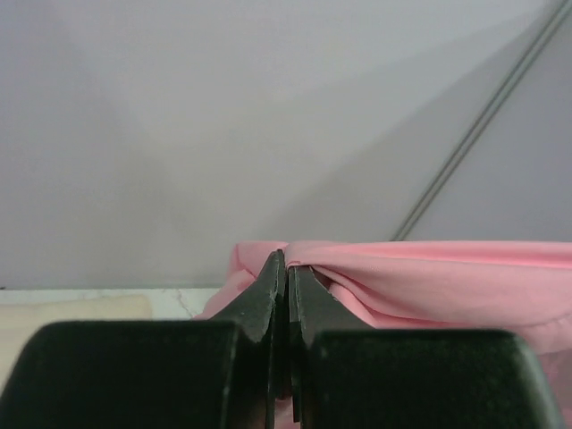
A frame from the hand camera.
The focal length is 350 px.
Quick check: how far is the spot at pixel <357, 173> from the spot at pixel <168, 117>?
(A) 47 cm
(B) 30 cm

A

Quick check: how far is the spot at pixel <492, 178> from the spot at pixel <21, 414>?
(A) 377 cm
(B) 196 cm
(C) 102 cm
(D) 723 cm

C

Quick check: how far is the spot at pixel <57, 80> from the spot at pixel <152, 296>?
(A) 51 cm
(B) 148 cm
(C) 87 cm
(D) 30 cm

A

does the spot at pixel <152, 296> sit closer to the lens than the spot at pixel <168, 117> does
(A) Yes
(B) No

B

which one closer to camera, the spot at pixel <57, 80> or the spot at pixel <21, 414>?
(A) the spot at pixel <57, 80>
(B) the spot at pixel <21, 414>

B

How far back from the lens is the spot at pixel <492, 178>?
(A) 89 cm
(B) 179 cm

A

Let me know the depth of the spot at pixel <357, 173>.
(A) 181 cm
(B) 89 cm

B

How far away does the spot at pixel <131, 63> sit from the point where this was shot?
(A) 91 cm
(B) 252 cm
(C) 152 cm
(D) 55 cm

D

